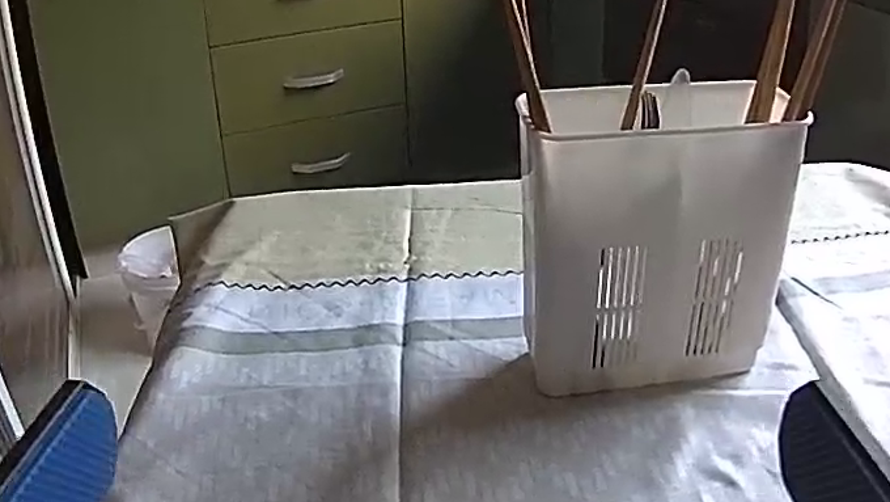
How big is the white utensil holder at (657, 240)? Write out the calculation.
Physical size ≈ 16.5 cm
Edge pixels: (662, 85), (672, 381)
Size in the image = √((672 − 662)² + (381 − 85)²) = 296 px
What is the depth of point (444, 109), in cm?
210.1
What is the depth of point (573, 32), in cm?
199.2
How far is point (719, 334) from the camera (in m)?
0.423
